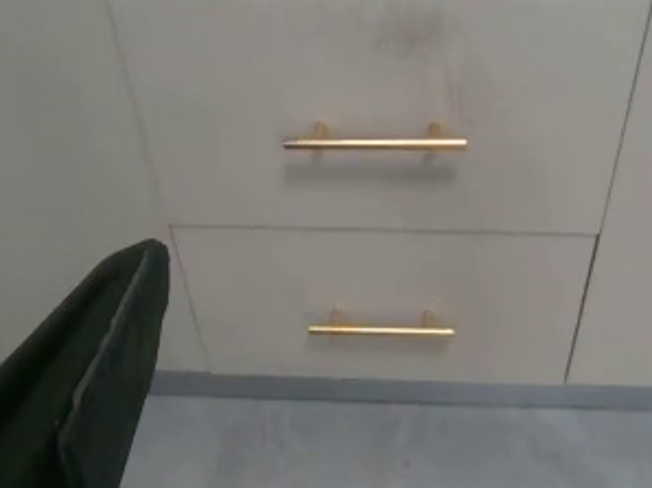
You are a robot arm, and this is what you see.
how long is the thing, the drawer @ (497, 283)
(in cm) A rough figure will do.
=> Approximately 40 centimetres.
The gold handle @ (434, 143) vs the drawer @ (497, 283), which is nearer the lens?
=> The gold handle, I think.
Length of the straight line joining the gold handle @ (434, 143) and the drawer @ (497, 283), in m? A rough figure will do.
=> Around 0.20 metres, point to point.
